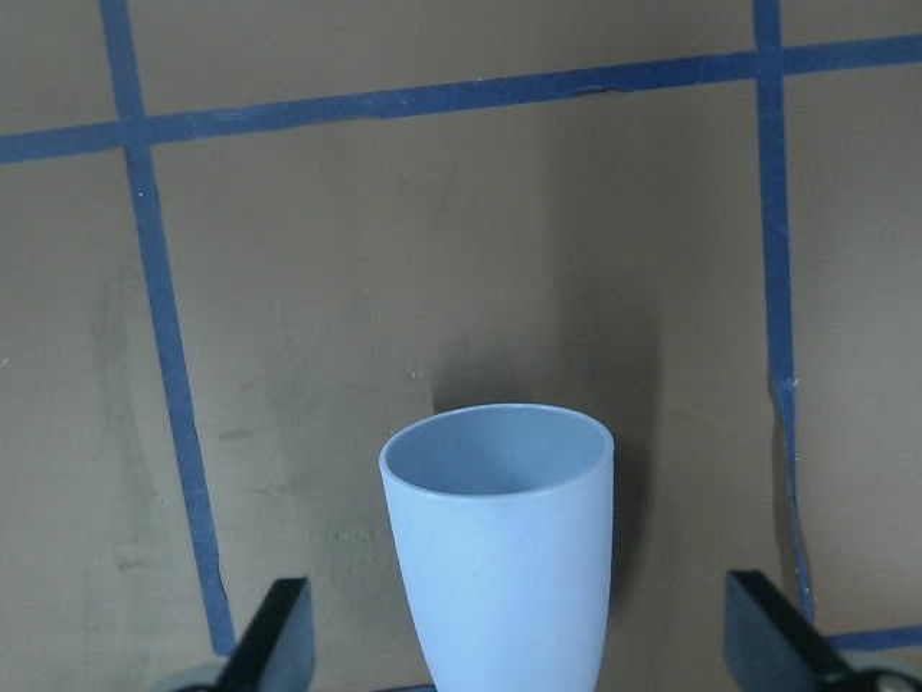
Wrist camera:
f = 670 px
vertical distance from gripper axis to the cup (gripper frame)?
Up by 0.6 cm
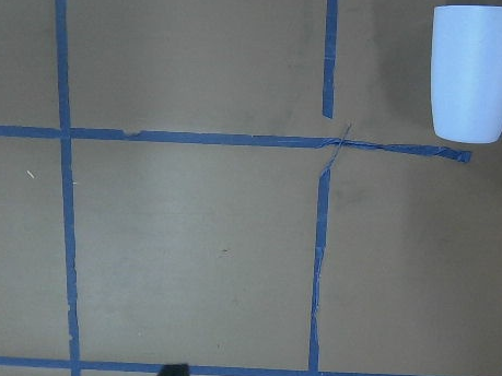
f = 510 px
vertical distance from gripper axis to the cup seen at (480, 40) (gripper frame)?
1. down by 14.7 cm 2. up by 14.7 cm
2.
